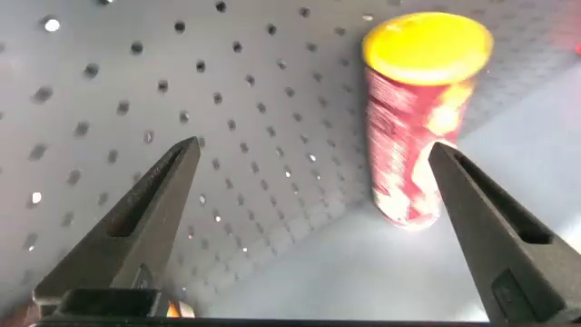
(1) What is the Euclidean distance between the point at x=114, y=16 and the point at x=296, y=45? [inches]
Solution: Just about 4.2 in.
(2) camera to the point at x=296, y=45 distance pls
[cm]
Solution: 19.8 cm or so.
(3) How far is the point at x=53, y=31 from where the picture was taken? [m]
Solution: 0.137 m or so.
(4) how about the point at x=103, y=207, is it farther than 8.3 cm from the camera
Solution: Yes
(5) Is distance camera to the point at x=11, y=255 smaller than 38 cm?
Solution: Yes
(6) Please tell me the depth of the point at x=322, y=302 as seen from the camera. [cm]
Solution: About 30.3 cm.
